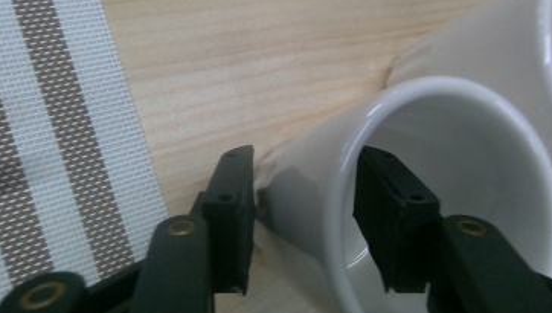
Q: Compute the depth of the white cup at 296,191 in camera coordinates.
A: 7.6 cm.
Q: The surface at 285,205 is it farther from camera than the surface at 80,263? (Y/N)
A: N.
Q: Let me know the depth of the surface at 272,121.
A: 13.0 cm.
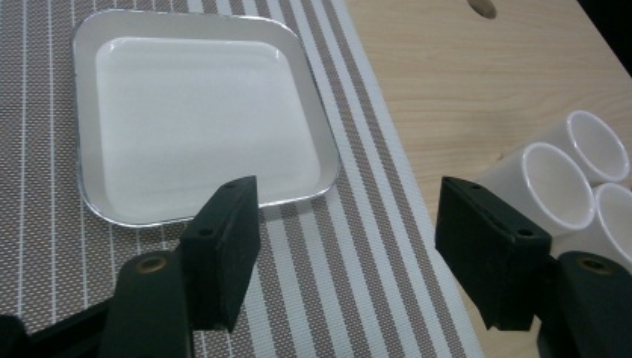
Q: Compute the depth of the plate at 200,112 in camera coordinates.
A: 22.3 cm.
Q: The surface at 37,104 is it farther from camera than the surface at 415,35? (Y/N)
A: N.
Q: Let me know the depth of the surface at 126,132.
A: 20.1 cm.
